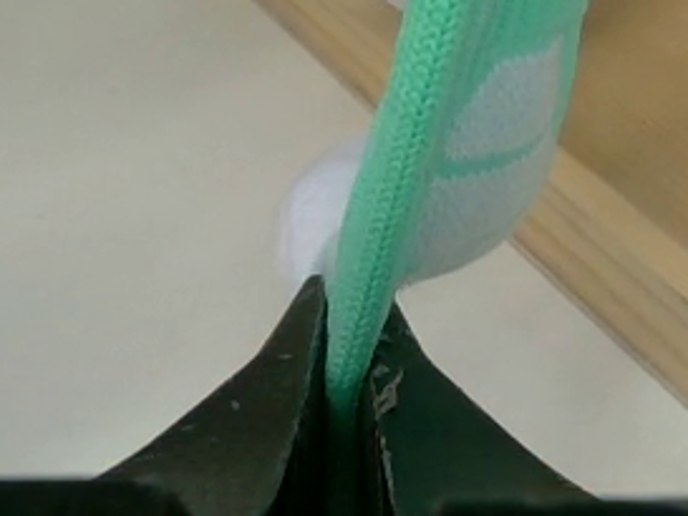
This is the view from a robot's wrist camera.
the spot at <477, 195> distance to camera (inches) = 4.8
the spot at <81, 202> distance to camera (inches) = 16.9
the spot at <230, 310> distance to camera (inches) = 15.4
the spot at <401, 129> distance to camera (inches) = 4.0
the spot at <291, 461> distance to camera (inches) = 3.3
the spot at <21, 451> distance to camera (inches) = 14.2
